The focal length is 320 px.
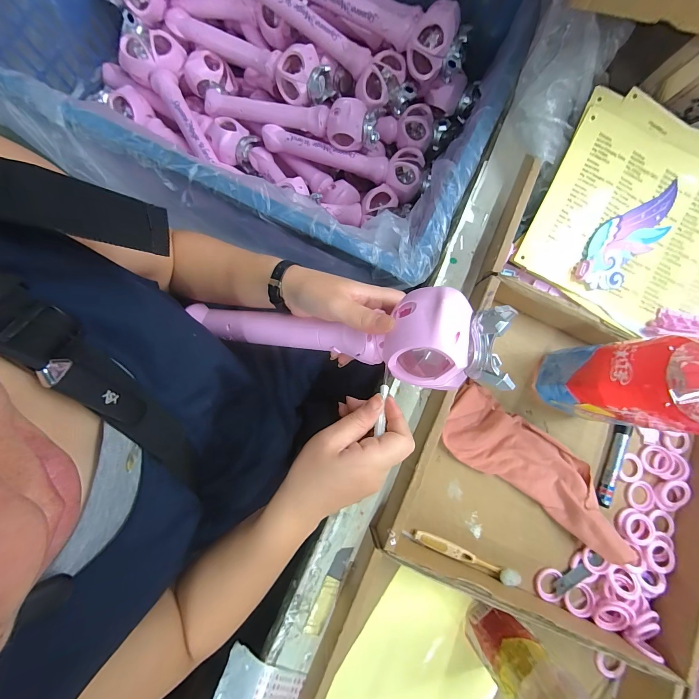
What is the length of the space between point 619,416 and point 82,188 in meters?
0.482

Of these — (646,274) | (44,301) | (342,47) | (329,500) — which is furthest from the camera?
(342,47)

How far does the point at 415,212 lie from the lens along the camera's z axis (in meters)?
0.506

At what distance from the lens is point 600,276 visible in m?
0.409

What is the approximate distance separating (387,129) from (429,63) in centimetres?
13.0

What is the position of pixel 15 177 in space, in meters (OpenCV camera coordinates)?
(-0.165, -0.085, 0.153)

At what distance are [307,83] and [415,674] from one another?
36.36 inches

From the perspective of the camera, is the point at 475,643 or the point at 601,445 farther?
the point at 601,445

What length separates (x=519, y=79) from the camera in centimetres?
42.5

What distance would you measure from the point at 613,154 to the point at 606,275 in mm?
151

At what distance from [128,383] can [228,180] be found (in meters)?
0.313

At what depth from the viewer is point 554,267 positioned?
0.407 meters

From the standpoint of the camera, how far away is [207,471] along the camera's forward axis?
13.91 inches

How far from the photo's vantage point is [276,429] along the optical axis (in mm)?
461

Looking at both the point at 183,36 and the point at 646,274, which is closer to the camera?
the point at 646,274

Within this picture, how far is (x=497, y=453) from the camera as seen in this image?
405 mm

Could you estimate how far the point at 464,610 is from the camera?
1.260 feet

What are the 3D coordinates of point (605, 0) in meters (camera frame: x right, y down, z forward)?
(0.260, -0.354, 0.319)

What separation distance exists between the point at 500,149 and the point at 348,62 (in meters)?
0.384

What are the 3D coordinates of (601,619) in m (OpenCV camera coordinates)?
(0.310, 0.333, 0.396)

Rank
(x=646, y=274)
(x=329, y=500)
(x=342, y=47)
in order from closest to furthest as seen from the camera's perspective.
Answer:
1. (x=329, y=500)
2. (x=646, y=274)
3. (x=342, y=47)

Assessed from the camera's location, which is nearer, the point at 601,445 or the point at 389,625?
the point at 389,625

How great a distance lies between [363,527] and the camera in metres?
0.397
